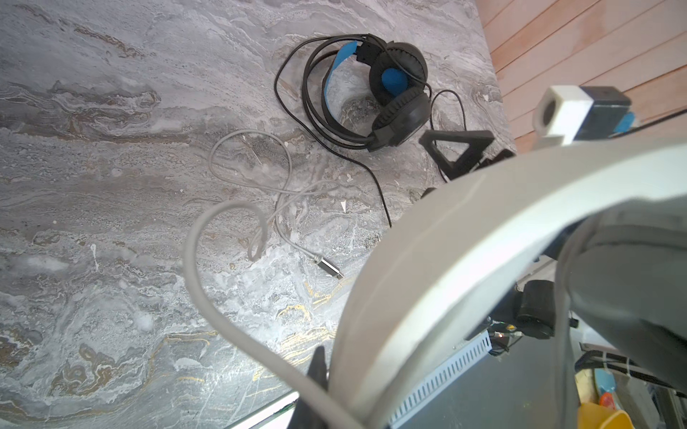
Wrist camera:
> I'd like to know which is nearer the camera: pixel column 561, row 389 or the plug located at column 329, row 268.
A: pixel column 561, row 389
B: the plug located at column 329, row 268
A: pixel column 561, row 389
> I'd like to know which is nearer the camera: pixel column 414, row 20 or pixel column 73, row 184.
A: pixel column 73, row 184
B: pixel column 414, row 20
A: pixel column 73, row 184
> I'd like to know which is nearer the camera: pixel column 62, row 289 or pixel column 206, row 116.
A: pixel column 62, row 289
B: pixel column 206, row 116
A: pixel column 62, row 289
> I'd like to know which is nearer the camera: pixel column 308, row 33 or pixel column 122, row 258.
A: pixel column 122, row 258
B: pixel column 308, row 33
A: pixel column 122, row 258
